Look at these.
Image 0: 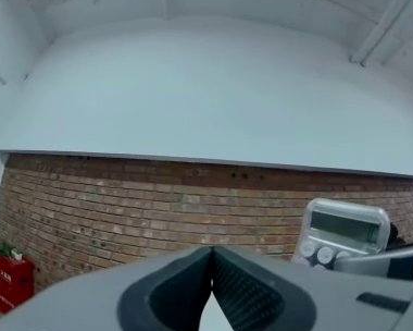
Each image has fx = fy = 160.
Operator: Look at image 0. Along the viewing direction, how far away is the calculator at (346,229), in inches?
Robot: The camera is 5.0 inches from the calculator at (346,229).
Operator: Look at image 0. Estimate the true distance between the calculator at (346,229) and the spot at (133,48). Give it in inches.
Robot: About 70.6 inches, straight-line.
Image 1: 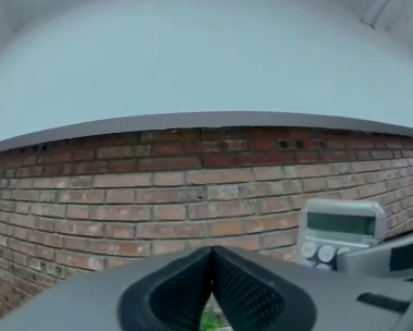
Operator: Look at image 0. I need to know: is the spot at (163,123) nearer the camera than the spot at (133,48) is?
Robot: Yes
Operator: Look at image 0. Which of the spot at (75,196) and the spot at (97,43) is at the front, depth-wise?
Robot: The spot at (75,196) is the nearer one.
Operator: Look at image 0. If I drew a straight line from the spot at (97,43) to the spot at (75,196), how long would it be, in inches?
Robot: Roughly 61.8 inches.
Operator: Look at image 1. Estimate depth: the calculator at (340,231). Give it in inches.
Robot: Approximately 5.0 inches.
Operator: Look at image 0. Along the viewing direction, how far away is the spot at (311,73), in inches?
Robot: 46.6 inches from the camera.
